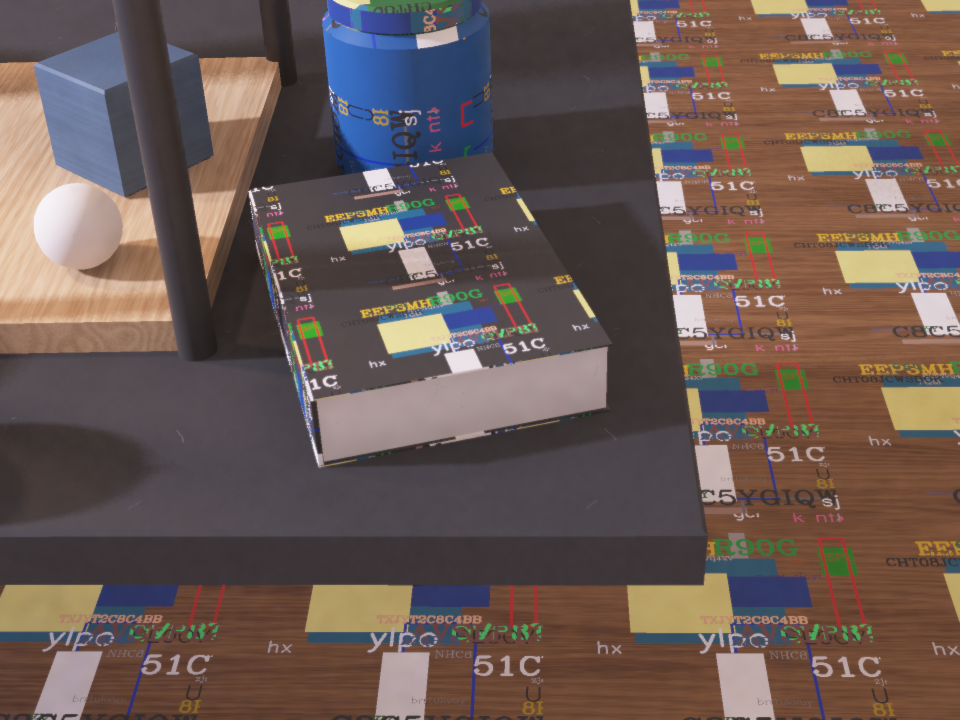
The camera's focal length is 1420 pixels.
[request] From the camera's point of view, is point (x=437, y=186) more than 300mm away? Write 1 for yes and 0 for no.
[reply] 1
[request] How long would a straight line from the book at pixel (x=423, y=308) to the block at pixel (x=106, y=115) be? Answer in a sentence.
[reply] The distance is about 220mm.
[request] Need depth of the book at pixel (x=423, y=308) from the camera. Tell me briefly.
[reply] Looks like 618mm.
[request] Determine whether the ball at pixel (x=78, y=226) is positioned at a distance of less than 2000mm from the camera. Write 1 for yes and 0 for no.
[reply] 1
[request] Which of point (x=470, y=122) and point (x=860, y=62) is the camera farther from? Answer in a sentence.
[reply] Point (x=860, y=62) is further.
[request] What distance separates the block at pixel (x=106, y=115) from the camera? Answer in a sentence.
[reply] It's roughly 721mm from the lens.
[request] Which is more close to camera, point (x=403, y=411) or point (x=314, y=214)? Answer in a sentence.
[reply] The nearer one is point (x=403, y=411).
